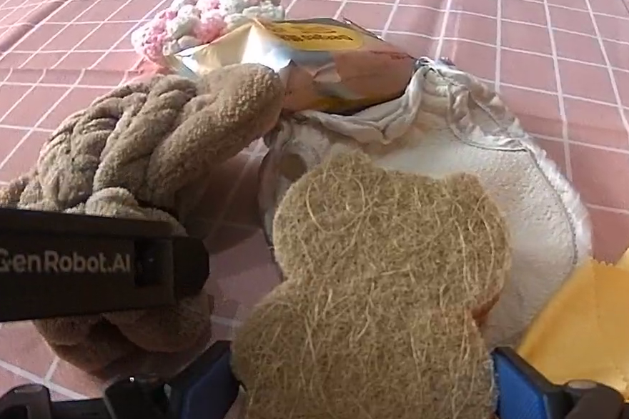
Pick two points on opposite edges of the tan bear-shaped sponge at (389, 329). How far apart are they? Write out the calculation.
Real size ≈ 6.0 cm
Edges: (251, 314), (482, 340)
Size in pixels = √((482 - 251)² + (340 - 314)²) = 232 px
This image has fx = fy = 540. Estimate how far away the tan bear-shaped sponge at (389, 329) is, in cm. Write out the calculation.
Distance = focal length × real size / size in pixels = 540 × 6.0 / 232 = 14.0 cm
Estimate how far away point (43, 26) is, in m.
0.38
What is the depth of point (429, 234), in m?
0.15
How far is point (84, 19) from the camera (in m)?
0.39
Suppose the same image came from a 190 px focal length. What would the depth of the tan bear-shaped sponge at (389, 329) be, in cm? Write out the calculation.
Distance = focal length × real size / size in pixels = 190 × 6.0 / 232 = 4.9 cm
